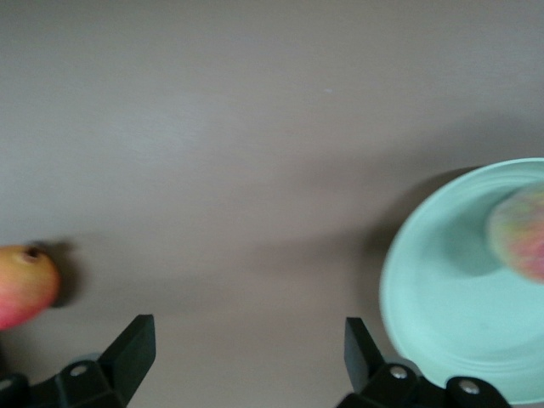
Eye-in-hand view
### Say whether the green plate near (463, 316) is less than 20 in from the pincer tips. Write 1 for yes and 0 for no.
1

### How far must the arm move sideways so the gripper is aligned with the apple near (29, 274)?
Left: 213 mm.

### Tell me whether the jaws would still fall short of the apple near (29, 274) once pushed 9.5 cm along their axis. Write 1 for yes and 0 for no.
1

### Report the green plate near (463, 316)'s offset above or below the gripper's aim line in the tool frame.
Down: 64 mm.

